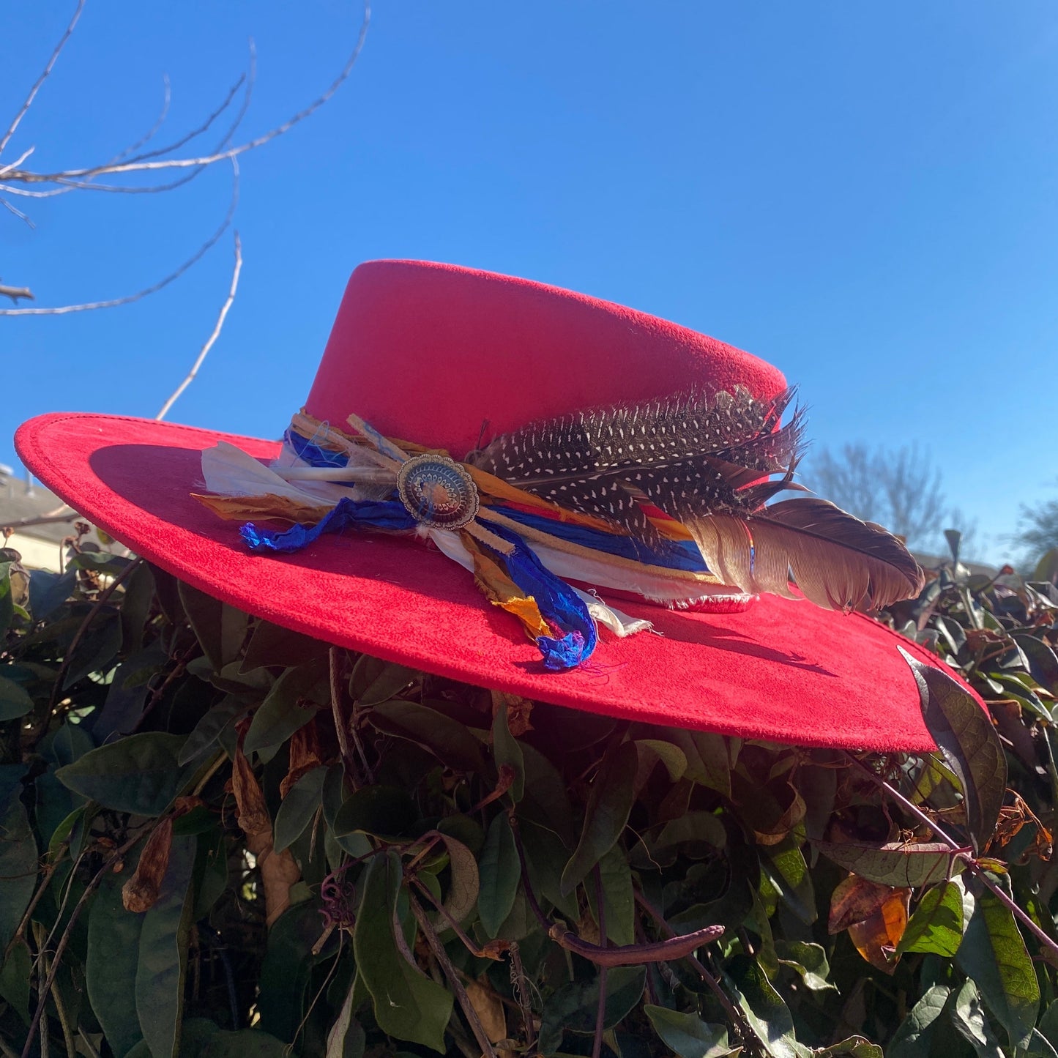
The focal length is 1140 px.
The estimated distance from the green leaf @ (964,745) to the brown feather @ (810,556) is 0.090 m.
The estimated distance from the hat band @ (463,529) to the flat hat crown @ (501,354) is 0.073 m.
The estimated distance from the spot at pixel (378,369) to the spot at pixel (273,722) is 0.153 m.
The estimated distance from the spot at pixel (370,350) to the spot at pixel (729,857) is 0.241 m.
